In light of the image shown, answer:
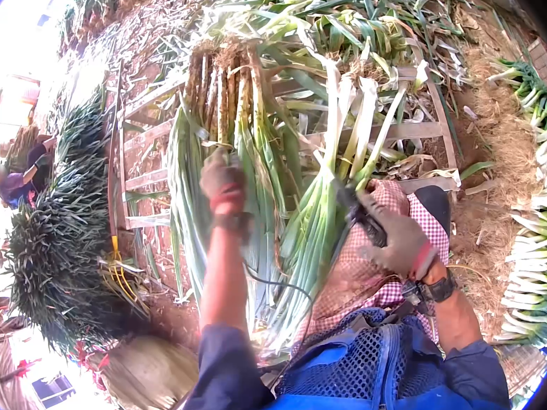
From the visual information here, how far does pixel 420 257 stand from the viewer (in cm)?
26.0

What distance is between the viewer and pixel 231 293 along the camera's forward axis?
0.308 meters

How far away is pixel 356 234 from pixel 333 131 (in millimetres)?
237

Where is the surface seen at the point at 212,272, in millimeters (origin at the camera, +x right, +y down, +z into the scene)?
(-98, 110, 326)

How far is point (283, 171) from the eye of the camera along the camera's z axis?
1.780 feet

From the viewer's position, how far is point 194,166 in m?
0.522

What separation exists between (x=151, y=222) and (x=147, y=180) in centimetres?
15.7

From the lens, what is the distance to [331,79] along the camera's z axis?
0.469 metres

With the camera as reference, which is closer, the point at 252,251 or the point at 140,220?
the point at 252,251

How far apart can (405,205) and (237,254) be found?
361 mm

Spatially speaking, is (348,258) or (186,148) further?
(186,148)

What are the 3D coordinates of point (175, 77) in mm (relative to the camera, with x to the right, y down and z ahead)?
(-518, -691, 923)

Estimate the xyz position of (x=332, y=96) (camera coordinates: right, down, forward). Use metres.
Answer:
(0.148, -0.269, 0.471)

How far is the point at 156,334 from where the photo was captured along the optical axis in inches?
39.84

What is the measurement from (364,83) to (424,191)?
1.010 ft

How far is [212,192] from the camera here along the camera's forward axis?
1.296ft

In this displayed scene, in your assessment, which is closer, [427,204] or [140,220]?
[427,204]

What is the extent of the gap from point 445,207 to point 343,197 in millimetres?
257

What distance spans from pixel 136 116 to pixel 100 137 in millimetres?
595

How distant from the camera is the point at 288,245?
0.526m

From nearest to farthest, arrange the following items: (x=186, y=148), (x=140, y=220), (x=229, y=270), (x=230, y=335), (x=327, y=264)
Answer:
(x=230, y=335) → (x=229, y=270) → (x=327, y=264) → (x=186, y=148) → (x=140, y=220)

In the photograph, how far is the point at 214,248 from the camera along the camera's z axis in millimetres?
347

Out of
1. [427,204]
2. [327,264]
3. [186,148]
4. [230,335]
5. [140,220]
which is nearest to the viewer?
[230,335]
